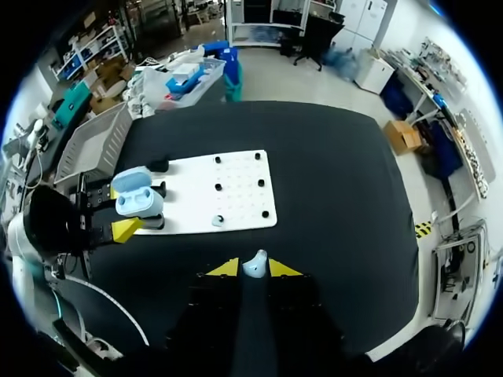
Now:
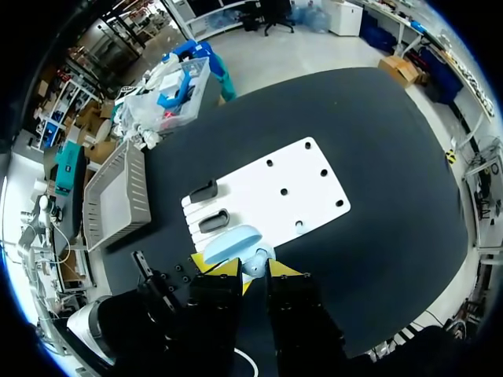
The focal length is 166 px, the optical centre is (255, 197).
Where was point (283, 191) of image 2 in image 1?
[217, 186]
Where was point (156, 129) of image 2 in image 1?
[155, 106]
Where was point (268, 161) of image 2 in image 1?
[217, 158]
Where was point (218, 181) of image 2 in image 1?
[171, 161]
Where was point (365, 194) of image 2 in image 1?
[298, 217]
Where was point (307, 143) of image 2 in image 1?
[257, 154]
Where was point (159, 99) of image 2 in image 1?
[169, 81]
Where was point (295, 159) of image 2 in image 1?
[241, 163]
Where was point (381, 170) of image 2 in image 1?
[325, 201]
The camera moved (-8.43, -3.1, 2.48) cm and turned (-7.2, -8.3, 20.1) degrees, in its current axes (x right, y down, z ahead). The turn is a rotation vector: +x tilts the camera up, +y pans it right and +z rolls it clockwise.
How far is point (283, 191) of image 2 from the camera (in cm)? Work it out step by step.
Same point in image 1: (217, 186)
Lens distortion: small
Without the rotation = (217, 186) rotated by (7.2, 8.3, -20.1) degrees = (236, 175)
Disparity in x = 236 − 283 = -47 px
Pixels from centre = 236 − 255 = -19 px
Depth = (focal length × move right − pixels from centre × move ahead) ÷ disparity = (166 × (-8.43) − (-19) × 2.48) ÷ (-47) = (-1399.38 − (-47.12)) ÷ (-47) = -1352.26 ÷ (-47) = 28.8 cm
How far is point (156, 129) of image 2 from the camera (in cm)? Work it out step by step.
Same point in image 1: (155, 106)
Lens distortion: too large to triangulate
Depth ≈ 56.5 cm
